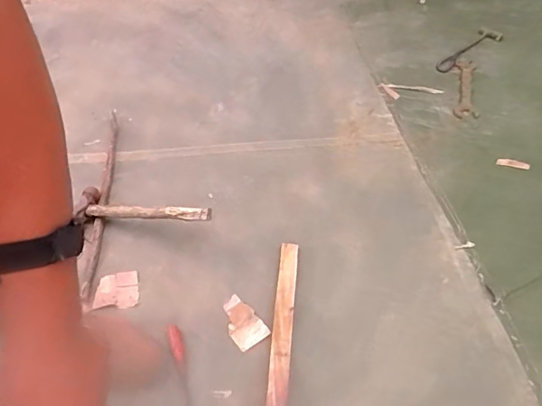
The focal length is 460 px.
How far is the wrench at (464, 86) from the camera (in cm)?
118.8
